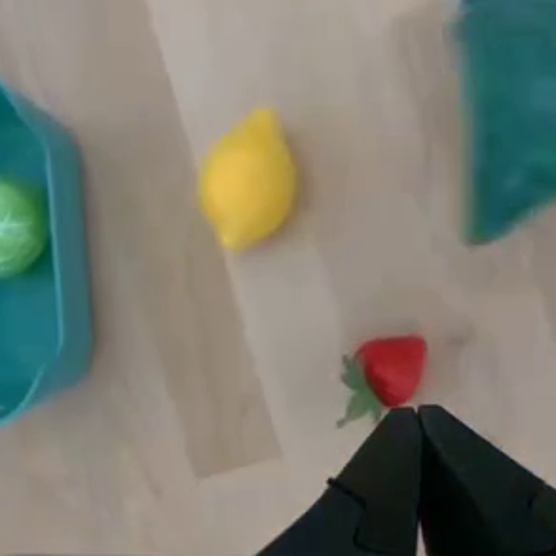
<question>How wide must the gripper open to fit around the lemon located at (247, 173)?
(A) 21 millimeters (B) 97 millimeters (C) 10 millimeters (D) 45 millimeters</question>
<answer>(D) 45 millimeters</answer>
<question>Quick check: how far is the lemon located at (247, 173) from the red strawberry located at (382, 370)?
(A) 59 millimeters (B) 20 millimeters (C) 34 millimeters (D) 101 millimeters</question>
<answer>(D) 101 millimeters</answer>
